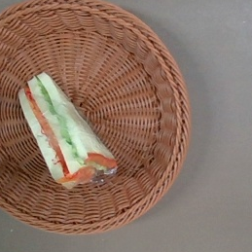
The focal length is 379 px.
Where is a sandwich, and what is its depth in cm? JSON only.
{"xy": [64, 132], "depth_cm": 41.1}
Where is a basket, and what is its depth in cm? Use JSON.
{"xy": [152, 75], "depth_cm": 47.2}
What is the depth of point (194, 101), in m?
0.494
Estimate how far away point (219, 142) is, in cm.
50.4
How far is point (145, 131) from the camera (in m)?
0.492
